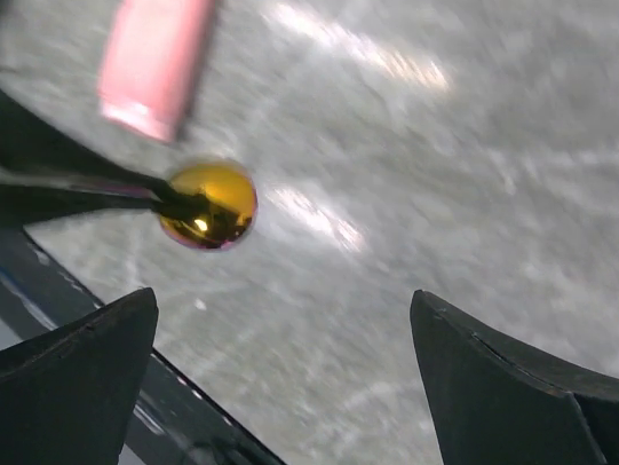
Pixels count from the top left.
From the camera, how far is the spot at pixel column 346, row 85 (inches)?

Around 12.4 inches.

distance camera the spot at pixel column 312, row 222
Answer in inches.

Its depth is about 13.3 inches.

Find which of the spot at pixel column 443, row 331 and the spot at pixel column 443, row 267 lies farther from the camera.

The spot at pixel column 443, row 267, by depth.

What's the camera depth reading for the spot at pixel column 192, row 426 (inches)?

Looks like 16.2 inches.

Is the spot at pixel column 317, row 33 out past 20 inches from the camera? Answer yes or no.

No.

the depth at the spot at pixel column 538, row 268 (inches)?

The spot at pixel column 538, row 268 sits about 10.8 inches away.

